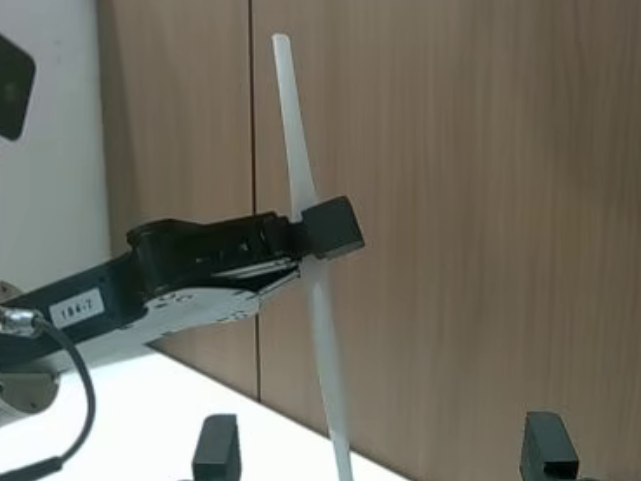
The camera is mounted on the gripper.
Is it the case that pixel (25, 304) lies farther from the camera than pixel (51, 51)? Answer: no
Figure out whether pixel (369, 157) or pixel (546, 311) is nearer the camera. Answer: pixel (546, 311)
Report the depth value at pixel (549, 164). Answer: approx. 404 mm
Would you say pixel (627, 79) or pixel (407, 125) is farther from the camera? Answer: pixel (407, 125)
